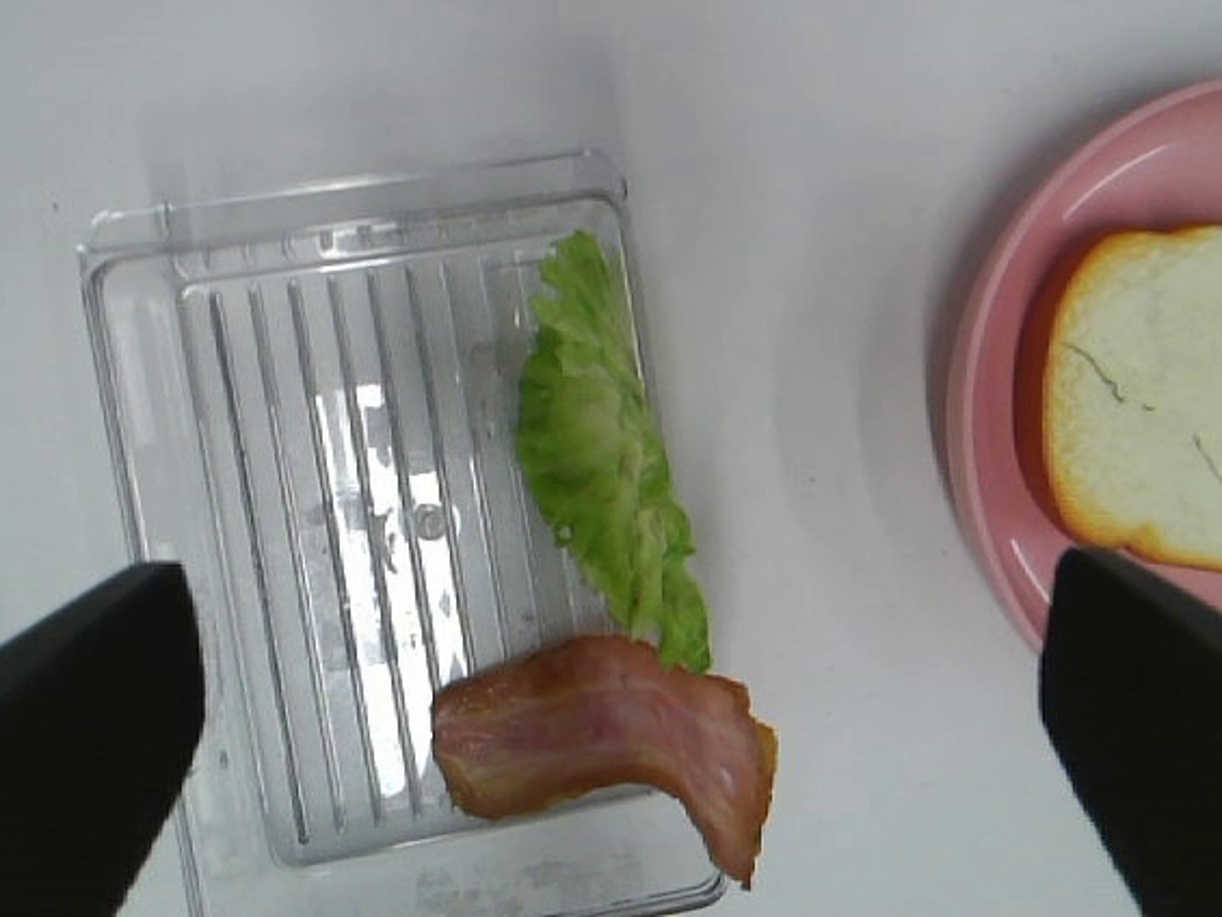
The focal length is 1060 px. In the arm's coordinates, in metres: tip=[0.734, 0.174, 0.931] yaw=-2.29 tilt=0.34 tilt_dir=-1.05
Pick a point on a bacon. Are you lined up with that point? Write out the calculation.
Bacon: at (580, 716)
Spot straight below the gripper: (534, 428)
Error right in the image ~ 0.015 m
Error up in the image ~ -0.084 m
Image right, in the arm's axes = (cos(yaw), sin(yaw)) = (cos(-2.29), sin(-2.29)) = (-0.659, -0.752)
Image up, in the arm's axes = (-sin(yaw), cos(yaw)) = (0.752, -0.659)
Move = error right * image right + error up * image up = 0.015 * (-0.659, -0.752) + (-0.084) * (0.752, -0.659) = (-0.073, 0.044) m
Target = tip + move = (0.734, 0.174) + (-0.073, 0.044) = (0.661, 0.218) m
Length of the move = sqrt((-0.073)**2 + 0.044**2) = 0.085 m
Lined up (within 0.02 m)? 0.085 >= 0.02, so no
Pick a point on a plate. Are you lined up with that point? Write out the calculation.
Plate: at (1220, 150)
Spot straight below the gripper: (534, 428)
Error right in the image ~ 0.206 m
Error up in the image ~ 0.086 m
Image right, in the arm's axes = (cos(yaw), sin(yaw)) = (cos(-2.29), sin(-2.29)) = (-0.659, -0.752)
Image up, in the arm's axes = (-sin(yaw), cos(yaw)) = (0.752, -0.659)
Move = error right * image right + error up * image up = 0.206 * (-0.659, -0.752) + 0.086 * (0.752, -0.659) = (-0.071, -0.212) m
Target = tip + move = (0.734, 0.174) + (-0.071, -0.212) = (0.663, -0.038) m
Length of the move = sqrt((-0.071)**2 + (-0.212)**2) = 0.224 m
Lined up (within 0.02 m)? 0.224 >= 0.02, so no
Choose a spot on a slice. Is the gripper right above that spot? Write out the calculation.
Slice: at (1181, 353)
Spot straight below the gripper: (534, 428)
Error right in the image ~ 0.182 m
Error up in the image ~ 0.025 m
Image right, in the arm's axes = (cos(yaw), sin(yaw)) = (cos(-2.29), sin(-2.29)) = (-0.659, -0.752)
Image up, in the arm's axes = (-sin(yaw), cos(yaw)) = (0.752, -0.659)
Move = error right * image right + error up * image up = 0.182 * (-0.659, -0.752) + 0.025 * (0.752, -0.659) = (-0.101, -0.153) m
Target = tip + move = (0.734, 0.174) + (-0.101, -0.153) = (0.633, 0.021) m
Length of the move = sqrt((-0.101)**2 + (-0.153)**2) = 0.183 m
Lined up (within 0.02 m)? 0.183 >= 0.02, so no
